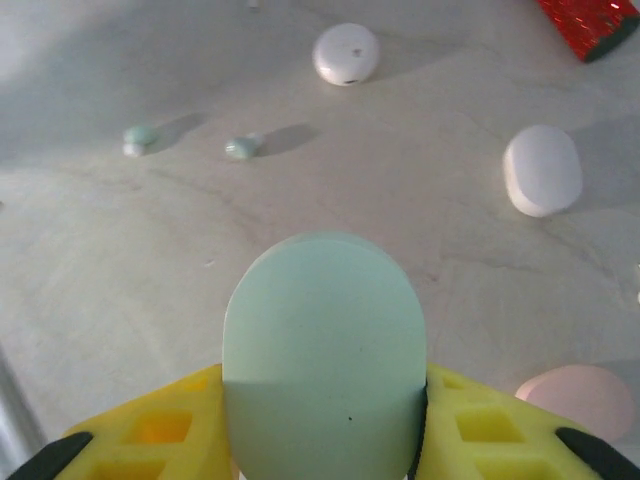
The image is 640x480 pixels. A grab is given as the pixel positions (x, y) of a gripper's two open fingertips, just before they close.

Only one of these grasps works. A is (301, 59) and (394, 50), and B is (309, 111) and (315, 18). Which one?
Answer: A

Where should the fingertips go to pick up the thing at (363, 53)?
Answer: [[304, 66], [392, 57]]

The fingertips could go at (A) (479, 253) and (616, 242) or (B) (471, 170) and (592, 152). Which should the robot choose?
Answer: B

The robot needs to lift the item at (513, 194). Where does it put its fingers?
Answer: [[469, 157], [599, 205]]

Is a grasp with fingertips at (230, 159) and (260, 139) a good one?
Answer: No

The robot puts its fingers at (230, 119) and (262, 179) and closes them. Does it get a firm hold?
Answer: Yes

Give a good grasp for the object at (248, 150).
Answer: [[232, 135], [256, 164]]

